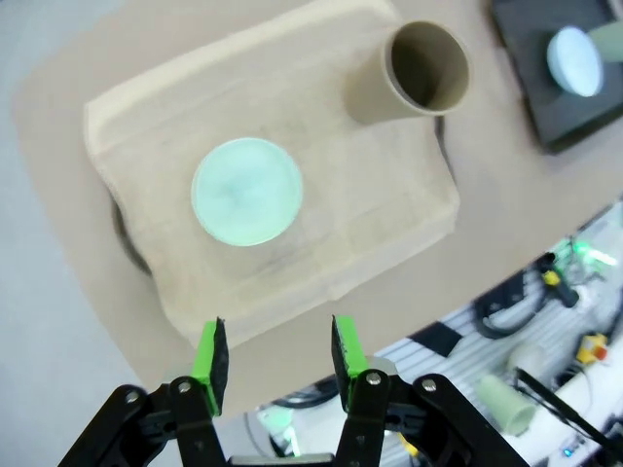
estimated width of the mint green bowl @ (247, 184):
0.121 meters.
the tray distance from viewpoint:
0.455 meters.
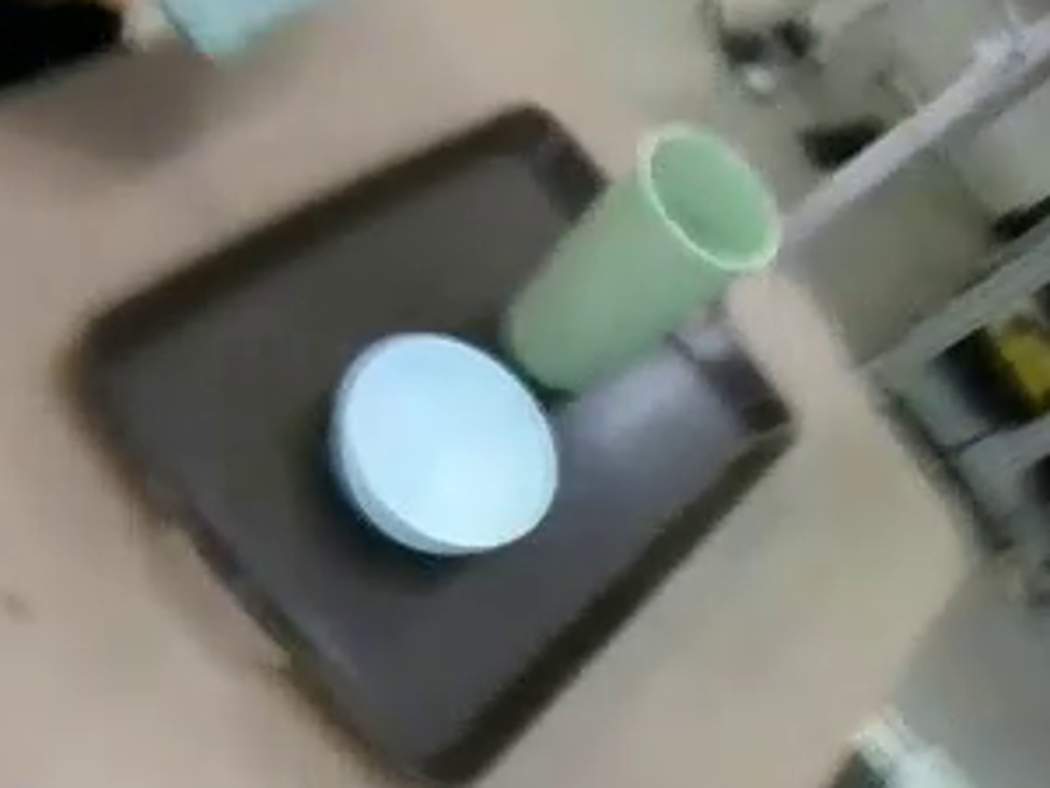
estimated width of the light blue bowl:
0.119 meters.
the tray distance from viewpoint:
0.628 meters.
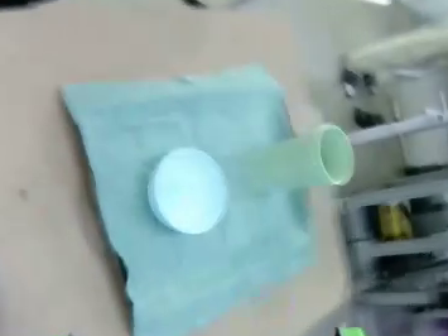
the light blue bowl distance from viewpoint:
0.597 meters.
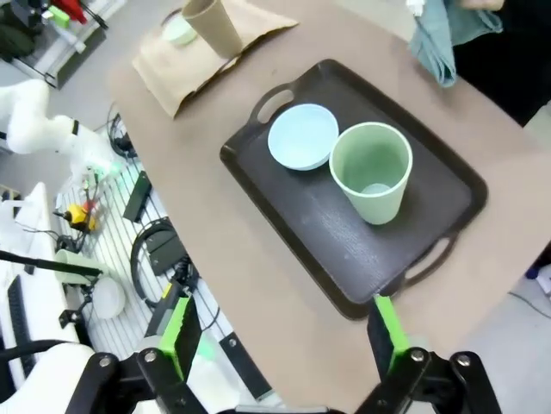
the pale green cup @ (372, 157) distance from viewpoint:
0.394 meters.
